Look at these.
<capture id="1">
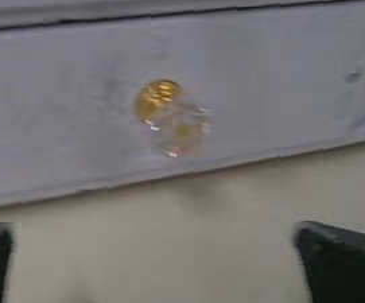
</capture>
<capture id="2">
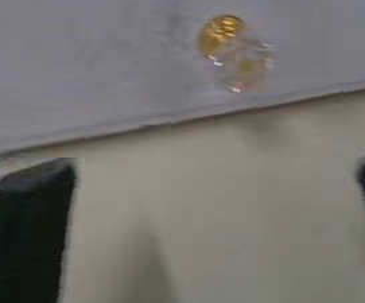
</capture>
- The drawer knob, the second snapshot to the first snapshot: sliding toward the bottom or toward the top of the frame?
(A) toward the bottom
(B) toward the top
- (A) toward the bottom
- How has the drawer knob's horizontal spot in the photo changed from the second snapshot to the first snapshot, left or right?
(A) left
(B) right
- (A) left
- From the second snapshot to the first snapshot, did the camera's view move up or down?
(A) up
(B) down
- (A) up
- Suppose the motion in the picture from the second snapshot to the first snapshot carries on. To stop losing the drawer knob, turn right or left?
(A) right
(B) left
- (B) left
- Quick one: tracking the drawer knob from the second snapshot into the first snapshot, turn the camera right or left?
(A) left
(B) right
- (A) left
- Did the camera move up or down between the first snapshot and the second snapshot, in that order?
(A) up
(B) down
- (B) down
